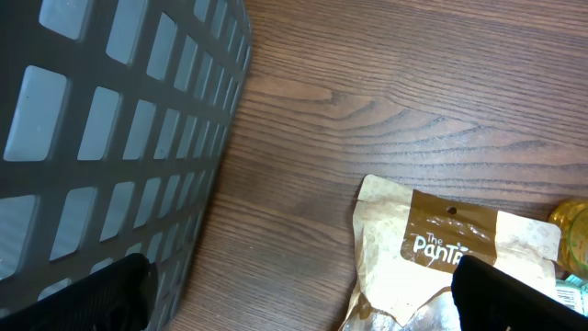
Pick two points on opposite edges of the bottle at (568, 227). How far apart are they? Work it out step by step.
Real size ≈ 5.6 cm
Endpoints: (568, 200), (568, 270)
Apparent size = 270 - 200 = 70 px
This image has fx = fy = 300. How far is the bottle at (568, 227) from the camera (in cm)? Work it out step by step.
Distance = focal length · real size / apparent size = 300 · 5.6 / 70 = 24.0 cm
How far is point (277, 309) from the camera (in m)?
0.289
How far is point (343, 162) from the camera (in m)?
0.278
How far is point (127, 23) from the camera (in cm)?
11.9
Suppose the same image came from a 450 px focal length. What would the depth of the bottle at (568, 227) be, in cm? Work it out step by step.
Distance = focal length · real size / apparent size = 450 · 5.6 / 70 = 36.0 cm
